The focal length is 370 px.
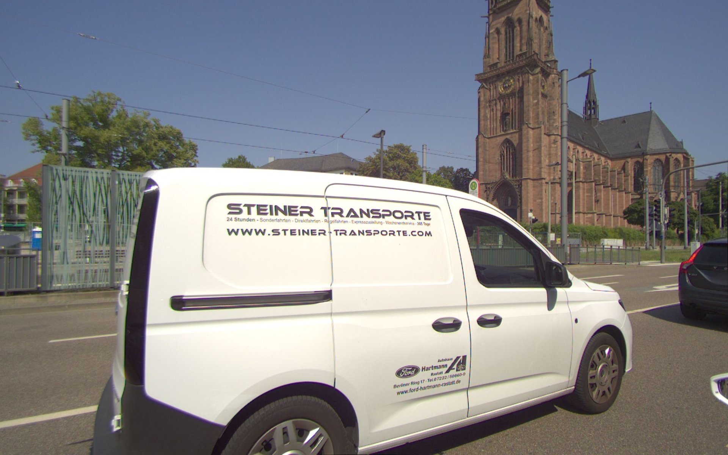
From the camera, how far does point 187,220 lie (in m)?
1.70

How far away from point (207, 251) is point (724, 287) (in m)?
7.61

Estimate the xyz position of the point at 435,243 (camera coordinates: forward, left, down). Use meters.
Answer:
(2.34, -0.43, 0.08)

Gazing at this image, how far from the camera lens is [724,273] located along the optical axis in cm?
589

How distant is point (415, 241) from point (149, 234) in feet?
4.67

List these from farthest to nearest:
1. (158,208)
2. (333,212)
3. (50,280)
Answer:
(50,280) > (333,212) > (158,208)

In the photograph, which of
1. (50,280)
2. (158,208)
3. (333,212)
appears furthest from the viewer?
(50,280)

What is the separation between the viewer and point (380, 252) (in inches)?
85.4

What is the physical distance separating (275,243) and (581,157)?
270 feet

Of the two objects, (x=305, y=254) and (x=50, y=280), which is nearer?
(x=305, y=254)

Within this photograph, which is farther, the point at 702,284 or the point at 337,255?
the point at 702,284

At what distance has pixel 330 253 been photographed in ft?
6.44

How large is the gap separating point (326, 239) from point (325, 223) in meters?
0.08

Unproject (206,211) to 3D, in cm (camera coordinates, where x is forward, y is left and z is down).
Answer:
(175, 75, -8)

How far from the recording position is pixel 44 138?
48.8 meters

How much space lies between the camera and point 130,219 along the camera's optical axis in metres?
1.60

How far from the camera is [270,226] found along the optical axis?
1.90 m

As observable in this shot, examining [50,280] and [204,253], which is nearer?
[204,253]

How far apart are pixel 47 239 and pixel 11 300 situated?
132 centimetres

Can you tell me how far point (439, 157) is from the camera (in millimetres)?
2290

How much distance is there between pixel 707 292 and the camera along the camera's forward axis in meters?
5.97

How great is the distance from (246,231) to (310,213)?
35 centimetres

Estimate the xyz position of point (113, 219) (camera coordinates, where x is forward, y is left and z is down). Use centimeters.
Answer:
(154, 104, -4)
